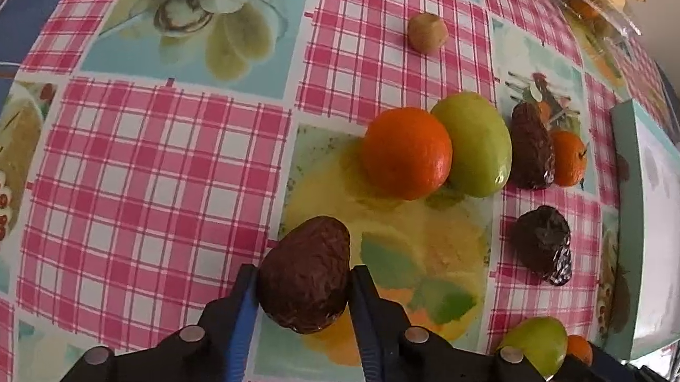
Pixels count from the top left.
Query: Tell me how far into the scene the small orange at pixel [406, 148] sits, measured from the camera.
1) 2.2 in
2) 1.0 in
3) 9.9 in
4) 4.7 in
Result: 4)
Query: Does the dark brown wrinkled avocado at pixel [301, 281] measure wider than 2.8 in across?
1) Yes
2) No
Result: 2)
